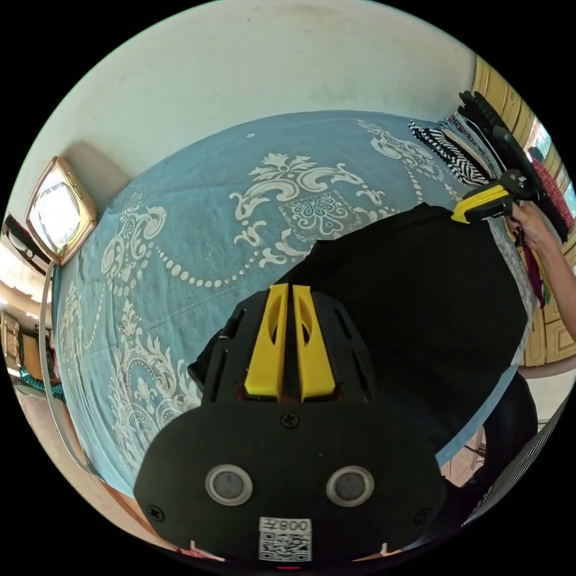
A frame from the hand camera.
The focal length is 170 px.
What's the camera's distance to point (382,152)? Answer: 29.3 cm
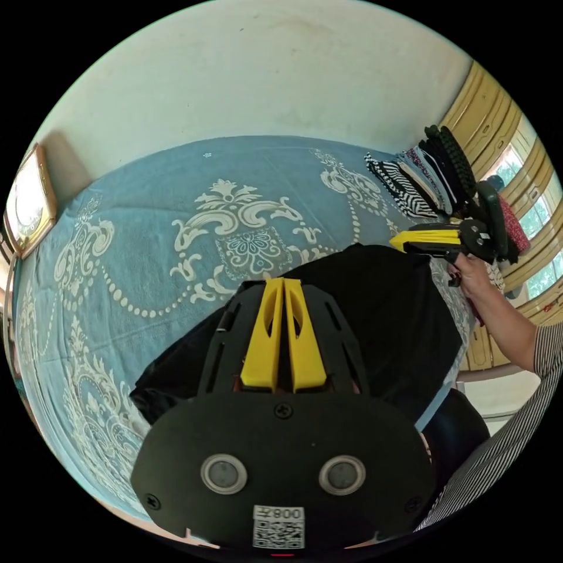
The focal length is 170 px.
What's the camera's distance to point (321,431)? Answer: 4.0 cm
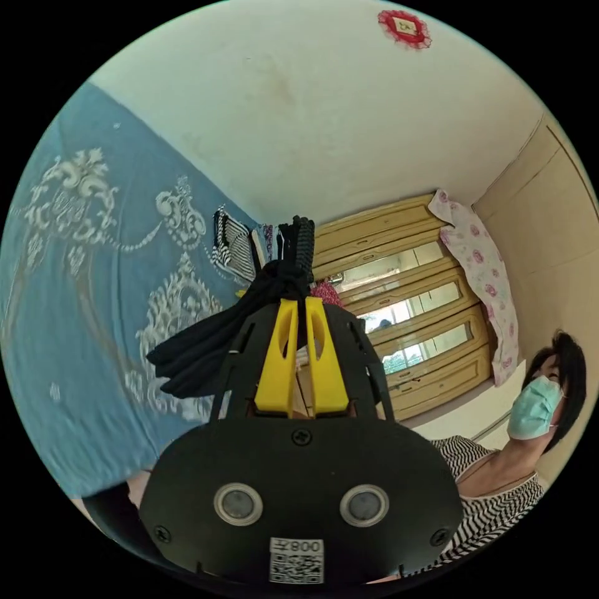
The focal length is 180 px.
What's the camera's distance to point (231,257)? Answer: 68.1 cm
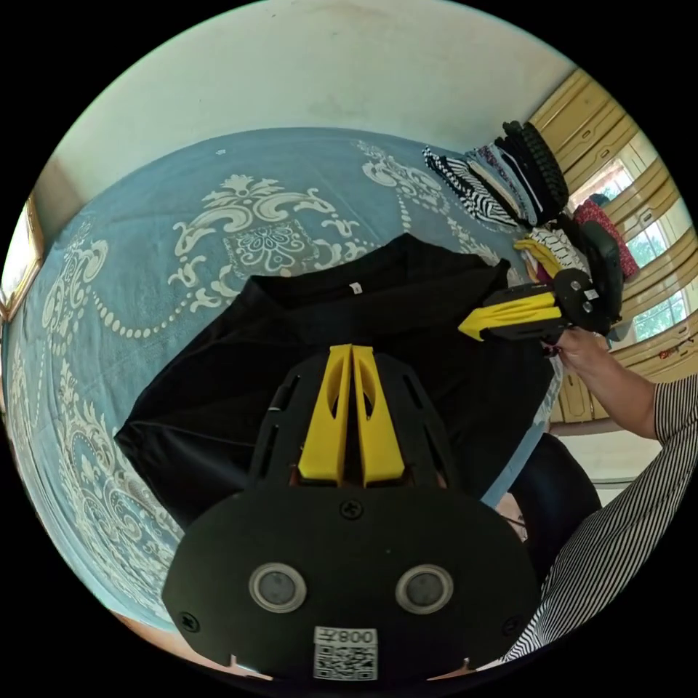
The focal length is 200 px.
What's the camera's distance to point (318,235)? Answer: 25.4 cm
